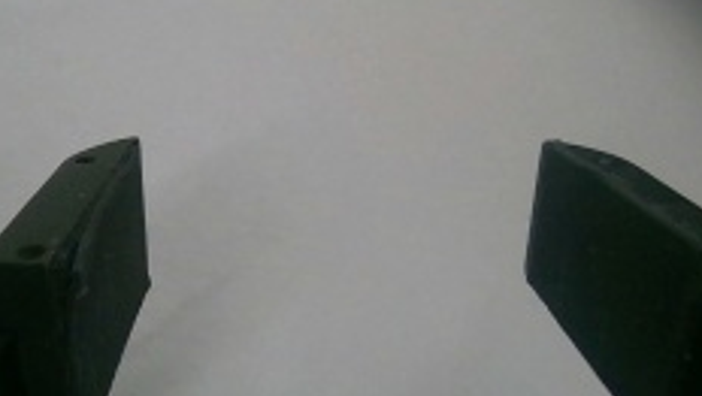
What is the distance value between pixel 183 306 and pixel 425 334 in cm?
6.7

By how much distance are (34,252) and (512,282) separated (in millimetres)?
163

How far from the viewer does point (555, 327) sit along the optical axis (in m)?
0.21

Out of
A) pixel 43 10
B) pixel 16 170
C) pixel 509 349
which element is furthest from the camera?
pixel 509 349

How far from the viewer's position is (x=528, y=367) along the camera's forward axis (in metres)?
0.19

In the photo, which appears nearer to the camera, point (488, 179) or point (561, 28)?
point (488, 179)

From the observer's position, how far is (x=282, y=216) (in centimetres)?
17.8

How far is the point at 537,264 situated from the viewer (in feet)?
0.37

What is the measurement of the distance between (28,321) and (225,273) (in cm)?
9.5

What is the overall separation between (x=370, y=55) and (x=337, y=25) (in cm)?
1.6

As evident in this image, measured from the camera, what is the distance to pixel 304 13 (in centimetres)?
22.1

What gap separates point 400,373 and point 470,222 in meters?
0.06

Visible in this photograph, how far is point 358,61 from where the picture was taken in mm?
223

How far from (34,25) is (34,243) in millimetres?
124

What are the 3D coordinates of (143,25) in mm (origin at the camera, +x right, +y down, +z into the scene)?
(-61, -51, 186)

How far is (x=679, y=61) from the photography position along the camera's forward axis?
329 millimetres

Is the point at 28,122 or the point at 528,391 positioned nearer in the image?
the point at 28,122

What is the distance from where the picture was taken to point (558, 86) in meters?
0.27

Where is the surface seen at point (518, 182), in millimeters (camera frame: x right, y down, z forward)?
(56, -5, 232)

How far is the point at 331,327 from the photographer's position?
17.0 cm

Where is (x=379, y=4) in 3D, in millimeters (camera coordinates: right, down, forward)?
(10, -72, 243)

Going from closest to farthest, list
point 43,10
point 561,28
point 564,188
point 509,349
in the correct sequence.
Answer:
point 564,188 → point 43,10 → point 509,349 → point 561,28

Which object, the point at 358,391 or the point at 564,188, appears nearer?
the point at 564,188
